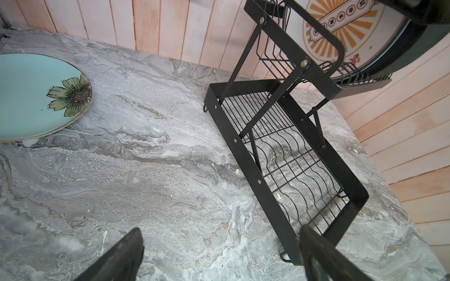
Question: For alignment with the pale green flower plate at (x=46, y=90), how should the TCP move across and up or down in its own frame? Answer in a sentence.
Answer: The gripper should go 33.9 centimeters to the left and 3.9 centimeters up.

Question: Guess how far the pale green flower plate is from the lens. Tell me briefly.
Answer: Somewhere near 31.0 centimeters.

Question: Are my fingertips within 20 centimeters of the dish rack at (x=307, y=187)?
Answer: No.

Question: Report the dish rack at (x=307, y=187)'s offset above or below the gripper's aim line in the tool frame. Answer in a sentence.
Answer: In the end effector's frame, the vertical correction needed to align with the dish rack at (x=307, y=187) is 20.5 centimeters down.

